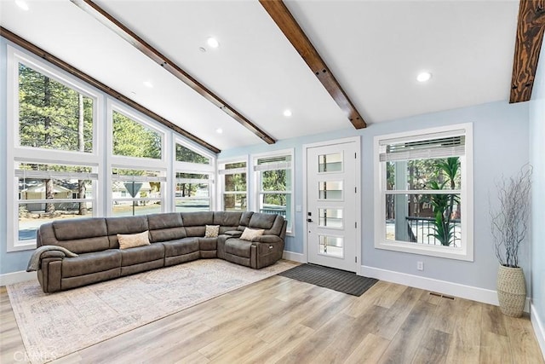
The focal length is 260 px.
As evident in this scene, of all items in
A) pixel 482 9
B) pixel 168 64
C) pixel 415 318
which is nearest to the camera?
pixel 482 9

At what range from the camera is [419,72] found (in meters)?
3.03

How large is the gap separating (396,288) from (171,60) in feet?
15.2

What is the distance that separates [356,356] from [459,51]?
10.3ft

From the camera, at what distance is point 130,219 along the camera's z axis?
4930 mm

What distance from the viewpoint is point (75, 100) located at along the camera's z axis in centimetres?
483

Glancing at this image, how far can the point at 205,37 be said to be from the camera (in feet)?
10.4

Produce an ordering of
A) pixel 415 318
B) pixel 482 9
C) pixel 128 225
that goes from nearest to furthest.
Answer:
1. pixel 482 9
2. pixel 415 318
3. pixel 128 225

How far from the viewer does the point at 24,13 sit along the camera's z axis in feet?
11.4

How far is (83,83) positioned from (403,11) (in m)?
5.33

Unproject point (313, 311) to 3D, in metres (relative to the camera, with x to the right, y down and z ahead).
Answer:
(0.48, 1.51, 2.99)

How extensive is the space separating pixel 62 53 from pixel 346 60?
4519 mm

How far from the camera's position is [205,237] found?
552 centimetres

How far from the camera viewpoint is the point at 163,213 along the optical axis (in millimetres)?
5609

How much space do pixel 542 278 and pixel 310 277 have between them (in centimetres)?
268

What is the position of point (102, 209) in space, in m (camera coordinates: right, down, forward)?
(-3.28, 0.53, 4.95)

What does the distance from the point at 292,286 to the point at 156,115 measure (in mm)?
4562

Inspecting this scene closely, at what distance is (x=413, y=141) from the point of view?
3891 millimetres

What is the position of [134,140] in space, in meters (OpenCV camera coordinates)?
(-2.98, -0.90, 5.56)

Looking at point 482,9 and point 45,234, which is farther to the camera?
point 45,234

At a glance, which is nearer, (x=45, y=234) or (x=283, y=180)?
(x=45, y=234)

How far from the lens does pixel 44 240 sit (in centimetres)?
392

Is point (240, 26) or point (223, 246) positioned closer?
point (240, 26)
